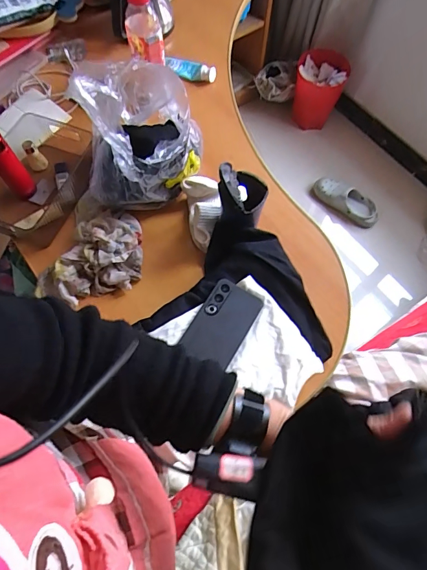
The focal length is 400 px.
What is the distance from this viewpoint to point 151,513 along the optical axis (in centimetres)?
40.4

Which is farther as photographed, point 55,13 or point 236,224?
point 55,13

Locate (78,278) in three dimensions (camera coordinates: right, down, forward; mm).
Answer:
(-222, -10, 650)

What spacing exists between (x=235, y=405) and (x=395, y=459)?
0.462 feet

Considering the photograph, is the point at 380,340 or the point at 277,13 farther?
the point at 277,13

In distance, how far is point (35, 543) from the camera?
0.666 ft

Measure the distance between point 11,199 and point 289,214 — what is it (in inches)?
20.42

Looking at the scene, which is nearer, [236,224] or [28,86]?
[236,224]

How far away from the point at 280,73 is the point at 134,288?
1.401 m

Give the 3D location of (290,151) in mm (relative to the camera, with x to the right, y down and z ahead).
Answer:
(367, -634, 1876)

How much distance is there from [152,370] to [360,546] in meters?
0.217

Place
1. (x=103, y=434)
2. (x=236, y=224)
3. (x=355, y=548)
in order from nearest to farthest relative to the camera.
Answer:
(x=355, y=548)
(x=103, y=434)
(x=236, y=224)

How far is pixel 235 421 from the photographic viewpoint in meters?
0.364

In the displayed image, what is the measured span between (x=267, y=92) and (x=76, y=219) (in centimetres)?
134.3

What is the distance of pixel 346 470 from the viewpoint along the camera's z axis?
328mm

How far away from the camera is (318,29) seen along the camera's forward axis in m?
1.688

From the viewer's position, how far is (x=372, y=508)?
320 mm

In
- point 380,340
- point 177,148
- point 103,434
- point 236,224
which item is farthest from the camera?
point 380,340

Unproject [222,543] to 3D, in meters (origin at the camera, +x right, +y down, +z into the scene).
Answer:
(0.017, 0.490, 0.751)

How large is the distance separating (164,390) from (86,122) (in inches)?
26.47

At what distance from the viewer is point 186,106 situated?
59.0 centimetres

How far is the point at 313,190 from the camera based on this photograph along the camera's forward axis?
162.9cm

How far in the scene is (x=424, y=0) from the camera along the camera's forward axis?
1340 mm
